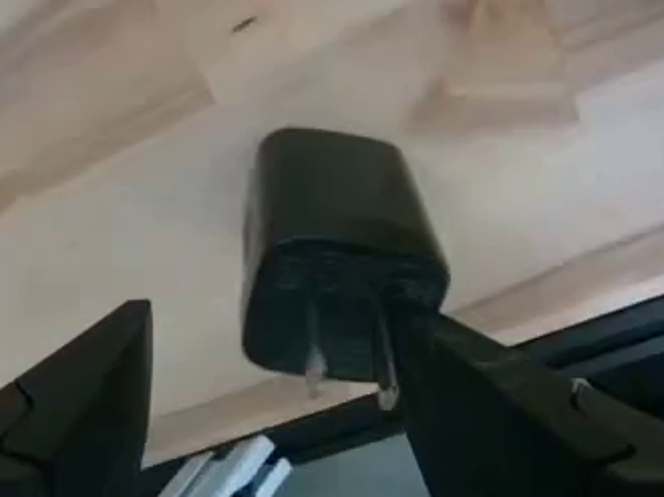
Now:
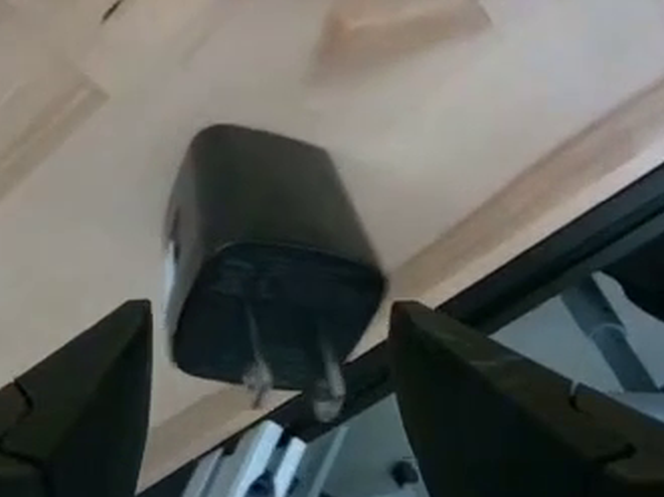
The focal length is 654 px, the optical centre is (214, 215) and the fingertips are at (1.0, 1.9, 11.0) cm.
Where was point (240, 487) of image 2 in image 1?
[223, 494]
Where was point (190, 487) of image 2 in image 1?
[172, 484]
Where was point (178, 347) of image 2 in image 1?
[246, 330]
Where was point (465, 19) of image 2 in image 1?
[556, 110]
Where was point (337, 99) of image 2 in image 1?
[423, 151]
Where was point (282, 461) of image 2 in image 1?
[267, 478]
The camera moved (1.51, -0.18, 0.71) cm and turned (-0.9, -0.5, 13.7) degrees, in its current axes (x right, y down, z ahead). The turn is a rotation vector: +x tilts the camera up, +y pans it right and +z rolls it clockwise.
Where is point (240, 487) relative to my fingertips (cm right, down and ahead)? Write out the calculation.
Same point in image 1: (223, 494)
Lens distortion: small
Without the rotation = (223, 494) rotated by (0.9, 0.5, -13.7) degrees = (293, 472)
Parallax in x = 293 - 240 = 53 px
Pixels from centre = 293 - 214 = 79 px
Depth = (focal length * move right - pixels from centre * move ahead) / parallax = (654 * 1.51 - 79 * 0.71) / 53 = (987.54 - 56.09) / 53 = 931.45 / 53 = 17.6 cm
Right of the camera = (x - centre x) * depth / focal length = (240 - 214) * 17.6 / 654 = 0.7 cm
Down from the camera = (y - centre y) * depth / focal length = (487 - 215) * 17.6 / 654 = 7.3 cm
Offset = (right, down, depth) - fingertips = (0.7, 7.3, 17.6) - (1.0, 1.9, 11.0) = (-0.3, 5.4, 6.6) cm
Between the fingers? no
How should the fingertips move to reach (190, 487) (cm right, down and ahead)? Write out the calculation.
Same point in image 1: (172, 484)
Lens distortion: small
Without the rotation = (172, 484) rotated by (0.9, 0.5, -13.7) degrees = (241, 474)
Parallax in x = 241 - 190 = 51 px
Pixels from centre = 241 - 214 = 27 px
Depth = (focal length * move right - pixels from centre * move ahead) / parallax = (654 * 1.51 - 27 * 0.71) / 51 = (987.54 - 19.17) / 51 = 968.37 / 51 = 19.0 cm
Right of the camera = (x - centre x) * depth / focal length = (190 - 214) * 19.0 / 654 = -0.7 cm
Down from the camera = (y - centre y) * depth / focal length = (487 - 215) * 19.0 / 654 = 7.9 cm
Offset = (right, down, depth) - fingertips = (-0.7, 7.9, 19.0) - (1.0, 1.9, 11.0) = (-1.7, 6.0, 8.0) cm
Between the fingers? no
